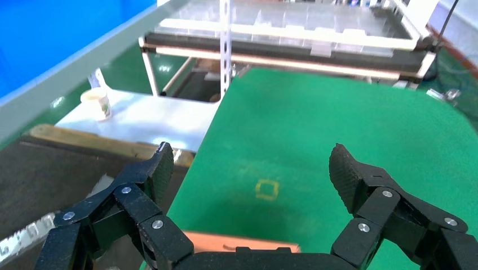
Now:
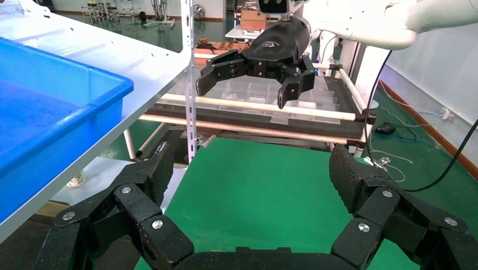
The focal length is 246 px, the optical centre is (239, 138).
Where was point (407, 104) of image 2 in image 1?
[456, 47]
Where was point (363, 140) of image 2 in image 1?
[420, 74]
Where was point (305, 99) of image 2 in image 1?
[351, 27]
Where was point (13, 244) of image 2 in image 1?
[49, 171]
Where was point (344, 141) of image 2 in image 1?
[396, 76]
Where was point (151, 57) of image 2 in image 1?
out of view
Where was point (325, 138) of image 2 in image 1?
[374, 71]
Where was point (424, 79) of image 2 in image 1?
out of view
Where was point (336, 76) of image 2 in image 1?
[384, 5]
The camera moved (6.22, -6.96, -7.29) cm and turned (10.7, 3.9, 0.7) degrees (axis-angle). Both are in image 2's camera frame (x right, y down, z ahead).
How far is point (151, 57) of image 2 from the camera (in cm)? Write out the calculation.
Match in image 1: out of view, so can't triangulate
Depth ≈ 60.9 cm
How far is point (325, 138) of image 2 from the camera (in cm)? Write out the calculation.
Match in image 1: (374, 71)
Lens distortion: small
With the camera's turn undone = (374, 71) rotated by (-10.7, -3.9, -0.7) degrees = (349, 118)
Parallax in x = 349 - 325 = 24 px
Pixels from centre = 349 - 239 = 110 px
Depth = (focal length · move right - pixels from centre · move ahead) / parallax = (246 · 6.22 - 110 · (-7.29)) / 24 = (1530.12 - (-801.9)) / 24 = 2332.02 / 24 = 97.2 cm
